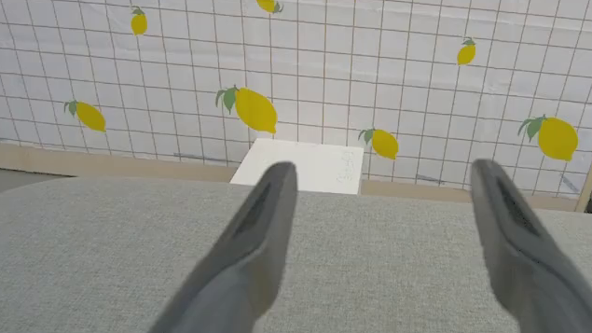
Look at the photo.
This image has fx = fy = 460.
Which is nearer to us in this shot, the surface at 12,104 or the surface at 441,127? Answer in a sentence.
Answer:
Between the surface at 12,104 and the surface at 441,127, the one closer to the camera is the surface at 441,127.
How far from the camera would you say the surface at 432,233 is (centimetres)? Answer in a sentence.
Answer:
The scene depth at the surface at 432,233 is 35cm.
Find the distance between the surface at 233,22 and the camera. (Unit: centimetres) Answer in a sentence.
Answer:
From where the picture was taken, the surface at 233,22 is about 83cm away.
distance camera the surface at 310,274
(Unit: centimetres) Answer in a sentence.
Answer:
The camera sees the surface at 310,274 at a depth of 31cm.
what depth is the surface at 52,245 at
(Unit: centimetres) Answer in a sentence.
Answer:
The scene depth at the surface at 52,245 is 36cm.
